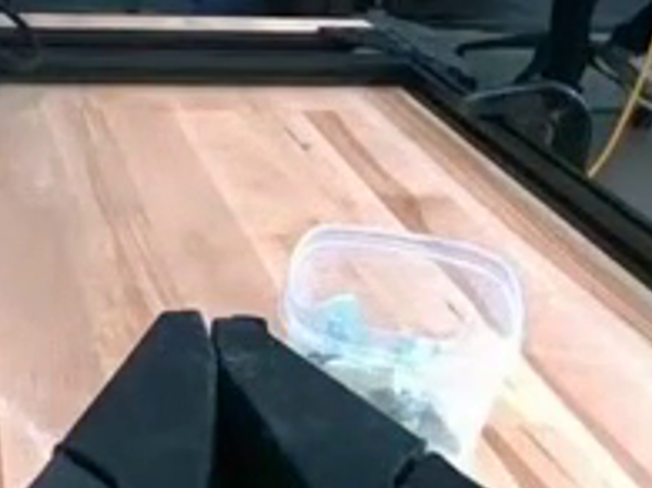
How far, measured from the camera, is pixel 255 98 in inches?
29.61

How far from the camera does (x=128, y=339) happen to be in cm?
45.3

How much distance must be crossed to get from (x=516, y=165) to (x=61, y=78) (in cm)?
30.5

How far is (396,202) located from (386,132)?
0.119m

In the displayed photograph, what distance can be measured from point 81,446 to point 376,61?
76.1 centimetres

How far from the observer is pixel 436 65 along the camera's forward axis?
2.710 ft

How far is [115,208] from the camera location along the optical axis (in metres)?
0.564

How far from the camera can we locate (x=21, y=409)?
398 mm

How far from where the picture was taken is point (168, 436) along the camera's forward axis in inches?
3.04

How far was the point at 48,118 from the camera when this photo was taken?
663 millimetres

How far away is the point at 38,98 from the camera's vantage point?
690 millimetres

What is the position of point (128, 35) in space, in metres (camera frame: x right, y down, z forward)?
(-0.150, -0.159, 0.806)

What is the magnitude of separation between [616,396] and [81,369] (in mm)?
218

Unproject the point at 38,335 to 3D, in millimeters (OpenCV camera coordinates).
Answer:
(-121, 39, 443)

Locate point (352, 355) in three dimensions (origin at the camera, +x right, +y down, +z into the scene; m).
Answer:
(0.007, 0.038, 0.386)

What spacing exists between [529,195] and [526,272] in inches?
4.09

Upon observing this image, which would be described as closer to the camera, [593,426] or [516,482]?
[516,482]

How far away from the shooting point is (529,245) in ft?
1.955

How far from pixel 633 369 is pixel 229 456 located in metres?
0.432
